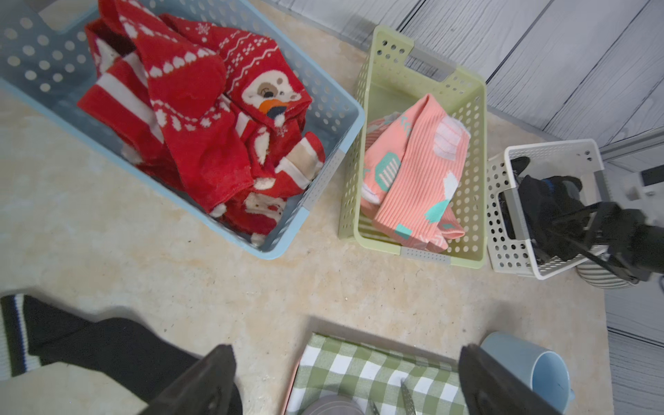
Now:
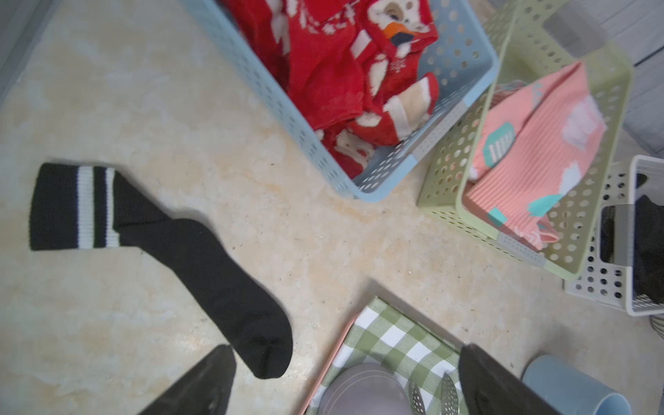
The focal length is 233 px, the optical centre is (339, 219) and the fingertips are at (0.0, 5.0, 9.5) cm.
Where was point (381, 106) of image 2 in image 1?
[272, 169]
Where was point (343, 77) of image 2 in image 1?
[228, 157]
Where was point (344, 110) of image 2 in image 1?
[235, 184]
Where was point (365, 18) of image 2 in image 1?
[241, 102]
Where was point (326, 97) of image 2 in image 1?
[217, 176]
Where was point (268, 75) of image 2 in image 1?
[149, 178]
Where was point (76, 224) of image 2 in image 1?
out of view
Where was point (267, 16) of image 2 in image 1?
[145, 128]
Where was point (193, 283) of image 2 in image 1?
[127, 378]
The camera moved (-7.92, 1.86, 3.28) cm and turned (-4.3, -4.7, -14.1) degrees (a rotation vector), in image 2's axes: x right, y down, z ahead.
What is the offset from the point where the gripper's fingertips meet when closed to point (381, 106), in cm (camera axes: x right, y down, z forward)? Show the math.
Match in image 1: (272, 169)
Lens distortion: small
Without the rotation = (272, 169) rotated by (4.3, 4.7, 14.1) degrees = (307, 139)
Disparity in x = 307 − 381 = -74 px
Pixels from centre = 307 − 339 = -32 px
Depth = (focal length × move right − pixels from centre × move ahead) ÷ disparity = (233 × (-7.92) − (-32) × 3.28) ÷ (-74) = (-1845.36 − (-104.96)) ÷ (-74) = -1740.4 ÷ (-74) = 23.5 cm
Right of the camera ≈ 4.2 cm
Down from the camera ≈ -10.7 cm
From the fingertips = (right, down, depth) − fingertips = (4.2, -10.7, 23.5) − (0.0, 5.0, 9.5) = (4.2, -15.7, 14.0) cm
Is that point where the fingertips would close? no
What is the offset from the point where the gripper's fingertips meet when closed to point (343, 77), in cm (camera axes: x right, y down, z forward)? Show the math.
Match in image 1: (228, 157)
Lens distortion: small
Without the rotation = (228, 157) rotated by (4.3, 4.7, 14.1) degrees = (268, 117)
Disparity in x = 268 − 343 = -75 px
Pixels from centre = 268 − 339 = -71 px
Depth = (focal length × move right − pixels from centre × move ahead) ÷ disparity = (233 × (-7.92) − (-71) × 3.28) ÷ (-75) = (-1845.36 − (-232.88)) ÷ (-75) = -1612.48 ÷ (-75) = 21.5 cm
Right of the camera ≈ 0.3 cm
Down from the camera ≈ -12.3 cm
From the fingertips = (right, down, depth) − fingertips = (0.3, -12.3, 21.5) − (0.0, 5.0, 9.5) = (0.3, -17.3, 12.0) cm
Is that point where the fingertips would close? no
